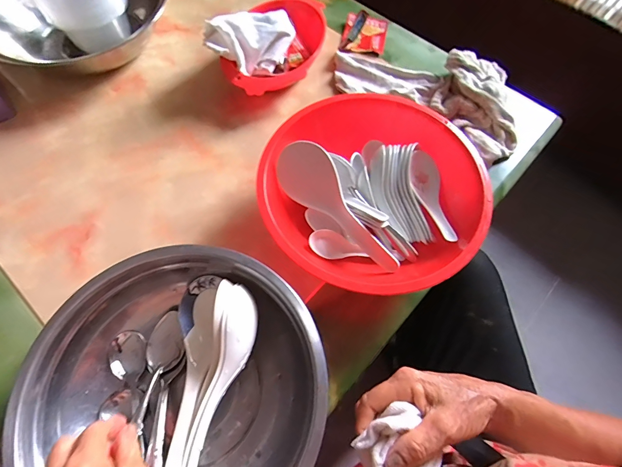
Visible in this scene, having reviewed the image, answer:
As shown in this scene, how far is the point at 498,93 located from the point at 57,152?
61.8 centimetres

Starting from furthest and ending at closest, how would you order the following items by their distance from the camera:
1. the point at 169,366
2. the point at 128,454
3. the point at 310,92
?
the point at 310,92 > the point at 169,366 > the point at 128,454

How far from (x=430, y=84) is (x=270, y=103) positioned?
0.791 ft

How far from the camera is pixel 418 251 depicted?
1.332 feet

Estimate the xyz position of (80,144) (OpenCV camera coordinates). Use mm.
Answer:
(-322, -124, 492)

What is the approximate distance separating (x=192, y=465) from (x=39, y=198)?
38.1cm

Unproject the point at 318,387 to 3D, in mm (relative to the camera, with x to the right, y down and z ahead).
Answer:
(6, 134, 307)

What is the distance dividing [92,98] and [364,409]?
0.567m

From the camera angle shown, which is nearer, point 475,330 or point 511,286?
point 475,330

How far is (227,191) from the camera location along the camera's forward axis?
467mm

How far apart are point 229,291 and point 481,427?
0.247 meters

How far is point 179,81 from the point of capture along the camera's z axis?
541 mm

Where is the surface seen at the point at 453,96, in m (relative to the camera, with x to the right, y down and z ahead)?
(0.205, -0.196, 0.503)

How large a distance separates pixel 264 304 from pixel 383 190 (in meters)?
0.192

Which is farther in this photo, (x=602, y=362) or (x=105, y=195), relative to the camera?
(x=602, y=362)

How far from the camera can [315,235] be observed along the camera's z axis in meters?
0.411

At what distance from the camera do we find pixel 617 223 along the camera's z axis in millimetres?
1179

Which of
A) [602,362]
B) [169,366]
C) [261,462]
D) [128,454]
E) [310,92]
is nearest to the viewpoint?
[128,454]

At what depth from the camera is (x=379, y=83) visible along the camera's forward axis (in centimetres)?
53.8

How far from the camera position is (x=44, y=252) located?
424 mm

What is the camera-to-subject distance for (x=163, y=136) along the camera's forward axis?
50.2cm

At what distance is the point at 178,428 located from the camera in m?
0.317
